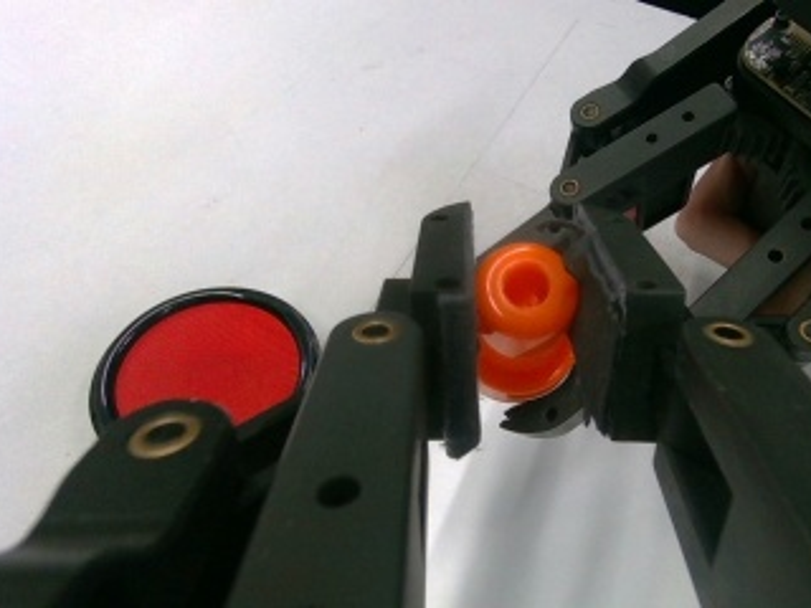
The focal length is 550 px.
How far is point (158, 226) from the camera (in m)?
0.221
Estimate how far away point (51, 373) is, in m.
0.179
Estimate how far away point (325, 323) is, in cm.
20.7
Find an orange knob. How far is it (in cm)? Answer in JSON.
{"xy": [525, 285], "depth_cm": 10.7}
